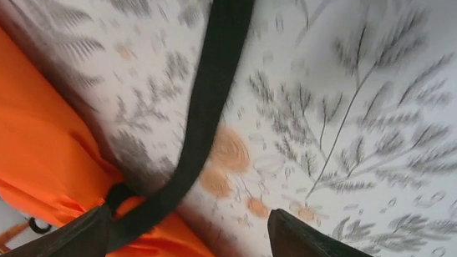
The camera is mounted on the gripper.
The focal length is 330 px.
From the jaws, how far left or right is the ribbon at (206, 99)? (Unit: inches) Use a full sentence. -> For the fingers to line up with the ribbon at (206, 99), the hand should shift 0.4 inches right.
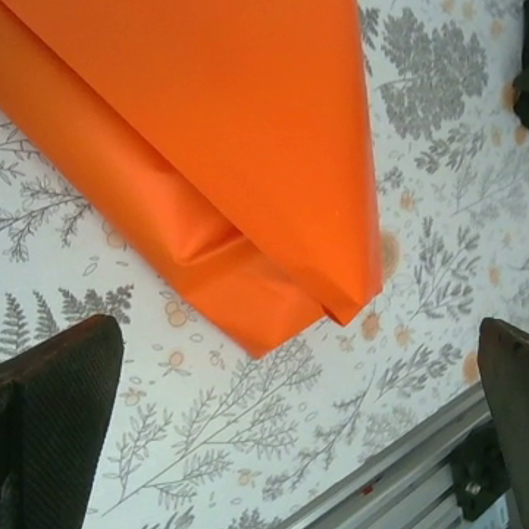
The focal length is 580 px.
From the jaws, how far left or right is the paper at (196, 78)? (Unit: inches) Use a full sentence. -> For the fingers to line up with the paper at (196, 78), the hand should shift 2.0 inches left.
